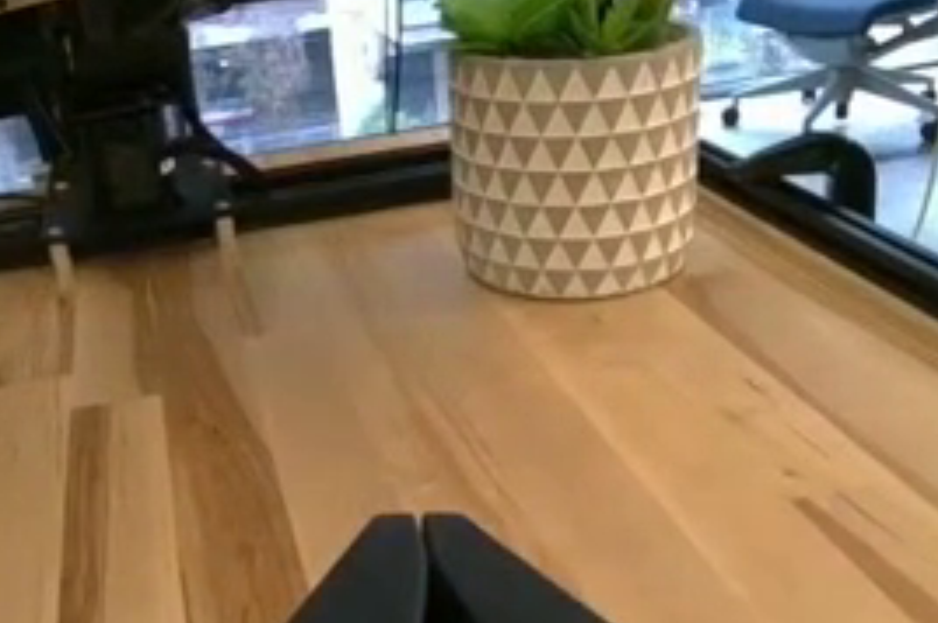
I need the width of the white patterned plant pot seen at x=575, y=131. 0.126 metres
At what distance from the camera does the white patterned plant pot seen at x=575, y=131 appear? 0.564 metres
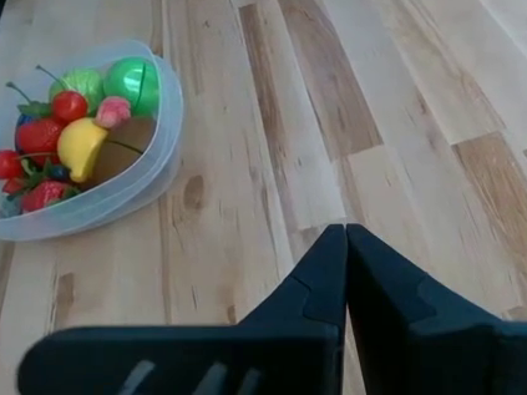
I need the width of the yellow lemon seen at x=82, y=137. 0.032 metres
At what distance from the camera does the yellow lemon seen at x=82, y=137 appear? 0.307 metres
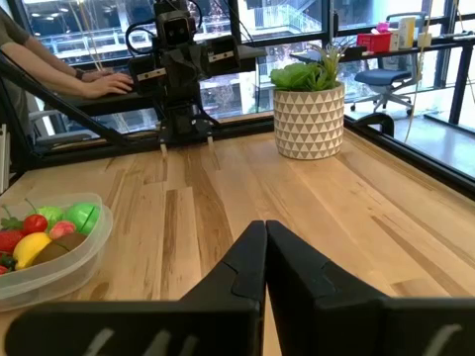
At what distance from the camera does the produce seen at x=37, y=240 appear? 0.355 metres
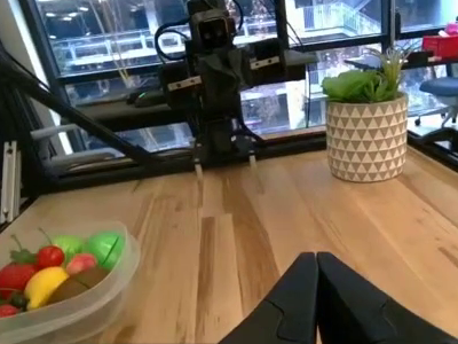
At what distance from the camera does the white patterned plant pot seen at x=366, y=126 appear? 0.563 metres
